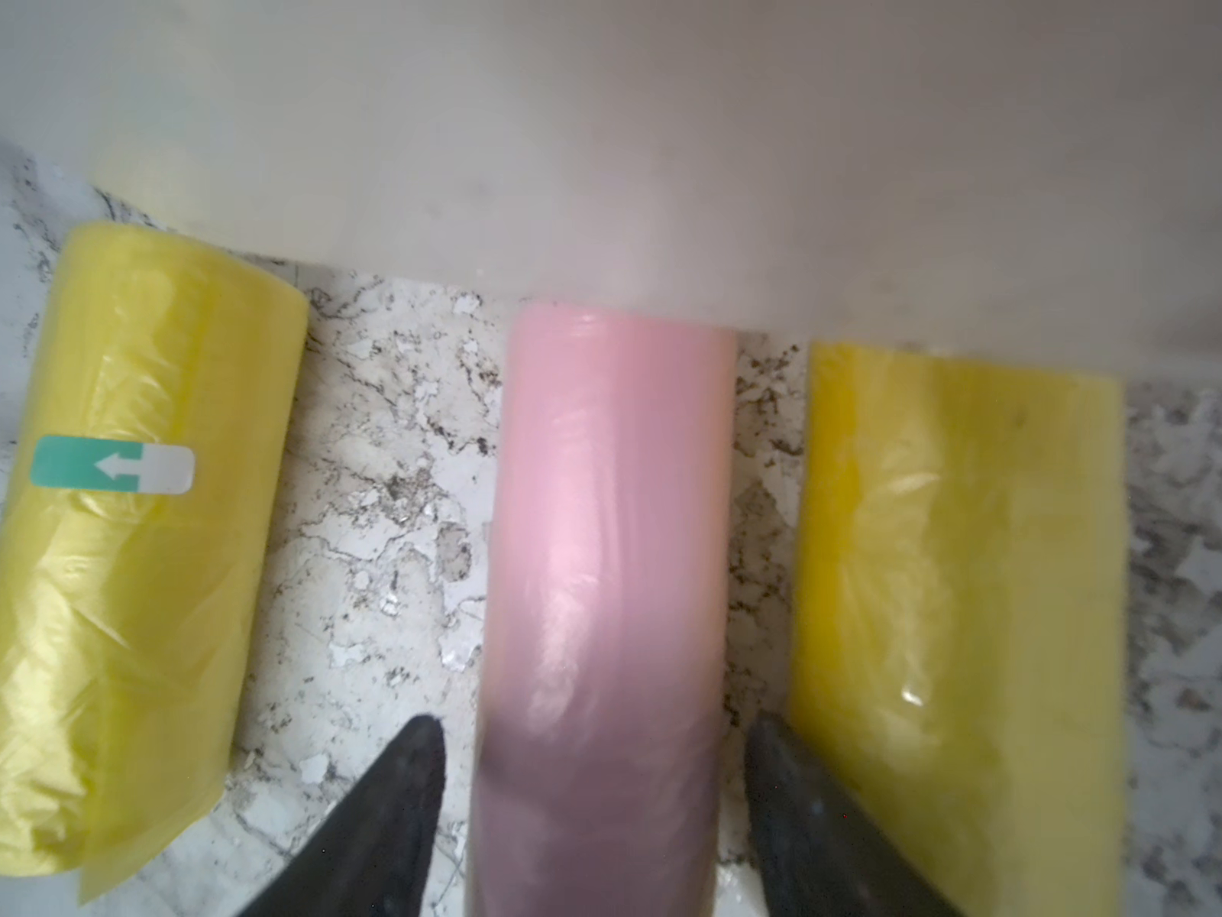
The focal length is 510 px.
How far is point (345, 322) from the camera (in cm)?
15.1
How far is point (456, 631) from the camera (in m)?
0.137
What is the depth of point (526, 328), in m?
0.102
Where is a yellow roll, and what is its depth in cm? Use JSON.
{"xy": [961, 575], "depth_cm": 7.9}
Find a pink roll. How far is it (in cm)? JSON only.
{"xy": [609, 536], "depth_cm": 8.8}
